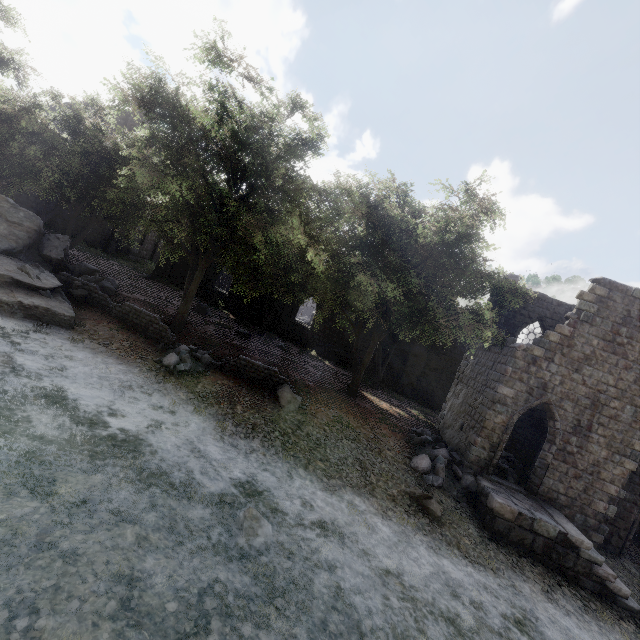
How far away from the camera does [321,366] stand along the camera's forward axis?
73.9ft

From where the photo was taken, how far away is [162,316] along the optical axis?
1636 centimetres

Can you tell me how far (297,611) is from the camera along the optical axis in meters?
6.57

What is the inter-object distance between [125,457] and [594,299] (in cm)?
1793

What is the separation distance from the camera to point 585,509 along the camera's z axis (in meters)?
13.4

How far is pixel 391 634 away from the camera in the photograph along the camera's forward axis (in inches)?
274

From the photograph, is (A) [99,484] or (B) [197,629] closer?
(B) [197,629]

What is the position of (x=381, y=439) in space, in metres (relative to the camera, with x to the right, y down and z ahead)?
(2.76, 5.37, 14.37)

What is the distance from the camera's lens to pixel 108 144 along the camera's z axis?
16375mm

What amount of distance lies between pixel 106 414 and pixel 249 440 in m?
4.32

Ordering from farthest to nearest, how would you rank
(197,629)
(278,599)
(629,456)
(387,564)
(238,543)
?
(629,456) > (387,564) > (238,543) > (278,599) > (197,629)

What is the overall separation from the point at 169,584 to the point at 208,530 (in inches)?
53.2

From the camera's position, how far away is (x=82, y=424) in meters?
8.69

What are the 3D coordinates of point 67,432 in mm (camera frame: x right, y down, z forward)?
(-6399, 2851, 8109)

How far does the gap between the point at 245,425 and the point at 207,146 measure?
1231cm

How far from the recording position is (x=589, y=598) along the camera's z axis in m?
10.8

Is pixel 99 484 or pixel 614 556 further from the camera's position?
pixel 614 556

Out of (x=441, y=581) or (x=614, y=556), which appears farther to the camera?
(x=614, y=556)

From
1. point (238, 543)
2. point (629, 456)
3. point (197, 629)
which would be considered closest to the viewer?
point (197, 629)

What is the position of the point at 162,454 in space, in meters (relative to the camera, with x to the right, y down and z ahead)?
(-4.35, 3.71, 8.83)

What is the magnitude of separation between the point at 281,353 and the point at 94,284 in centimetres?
1049

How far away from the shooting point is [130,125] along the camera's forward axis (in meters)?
29.0

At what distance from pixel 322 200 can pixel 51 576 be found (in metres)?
13.6
